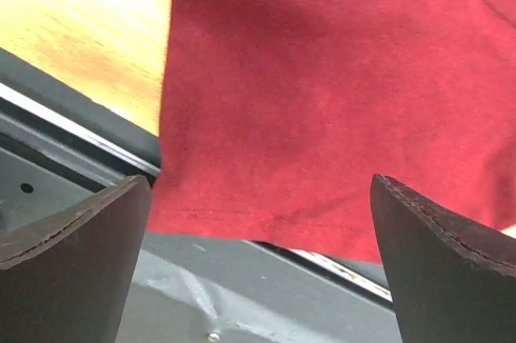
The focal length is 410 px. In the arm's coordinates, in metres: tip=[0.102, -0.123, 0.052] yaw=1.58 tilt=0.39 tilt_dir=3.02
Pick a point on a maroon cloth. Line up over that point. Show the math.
Maroon cloth: at (410, 32)
Spot straight below the gripper: (257, 128)
Gap right in the picture ≈ 0.063 m
Gap up in the picture ≈ 0.043 m
Picture right, in the arm's axes = (cos(yaw), sin(yaw)) = (cos(1.58), sin(1.58)) = (-0.009, 1.000)
Picture up, in the arm's axes = (-sin(yaw), cos(yaw)) = (-1.000, -0.009)
Move = gap right * picture right + gap up * picture up = 0.063 * (-0.009, 1.000) + 0.043 * (-1.000, -0.009) = (-0.044, 0.063) m
Goal = tip + move = (0.102, -0.123) + (-0.044, 0.063) = (0.058, -0.060) m
Distance to move = sqrt((-0.044)^2 + 0.063^2) = 0.077 m
Lined up already (within 0.02 m)? 0.077 >= 0.02, so no
